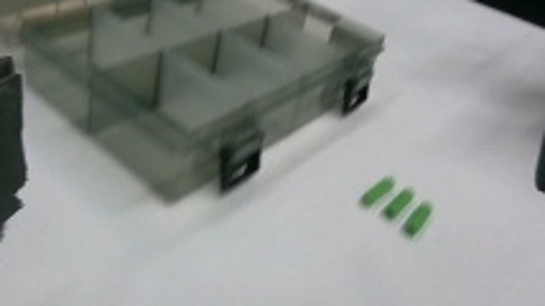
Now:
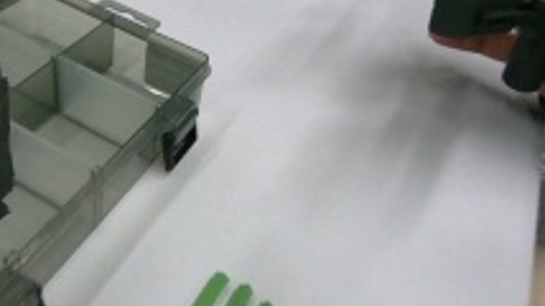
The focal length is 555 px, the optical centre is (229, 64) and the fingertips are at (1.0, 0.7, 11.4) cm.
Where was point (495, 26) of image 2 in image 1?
out of view
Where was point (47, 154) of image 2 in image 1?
[265, 63]
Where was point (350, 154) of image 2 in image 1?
[497, 136]
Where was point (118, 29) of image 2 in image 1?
[310, 13]
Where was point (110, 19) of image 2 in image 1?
[305, 5]
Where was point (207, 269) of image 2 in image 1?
[379, 174]
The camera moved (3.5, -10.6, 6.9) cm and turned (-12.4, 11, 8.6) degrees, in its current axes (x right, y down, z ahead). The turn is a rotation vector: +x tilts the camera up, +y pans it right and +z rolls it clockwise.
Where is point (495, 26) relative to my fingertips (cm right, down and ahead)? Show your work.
In image 1: out of view, so can't triangulate
Depth by eye ≈ 25.7 cm
Right of the camera = (x - centre x) × depth / focal length = (495 - 229) × 25.7 / 555 = 12.3 cm
Down from the camera = (y - centre y) × depth / focal length = (26 - 64) × 25.7 / 555 = -1.8 cm
Offset = (right, down, depth) - fingertips = (12.3, -1.8, 25.7) - (1.0, 0.7, 11.4) = (11.3, -2.5, 14.3) cm
Is that point where the fingertips would close? no
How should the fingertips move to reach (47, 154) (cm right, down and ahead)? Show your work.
In image 1: (265, 63)
Lens distortion: small
Corrected for the turn = (265, 63) rotated by (12.4, -11, -8.6) degrees = (148, -57)
Disparity in y = -57 - 154 = -211 px
Pixels from centre = -57 - 64 = -121 px
Depth = (focal length × move down - pixels from centre × move ahead) / disparity = (555 × (-10.6) - (-121) × 6.9) / (-211) = (-5883 - (-834.9)) / (-211) = -5048.1 / (-211) = 23.9 cm
Right of the camera = (x - centre x) × depth / focal length = (47 - 229) × 23.9 / 555 = -7.8 cm
Down from the camera = (y - centre y) × depth / focal length = (154 - 64) × 23.9 / 555 = 3.9 cm
Offset = (right, down, depth) - fingertips = (-7.8, 3.9, 23.9) - (1.0, 0.7, 11.4) = (-8.8, 3.2, 12.5) cm
Is that point where the fingertips would close? no
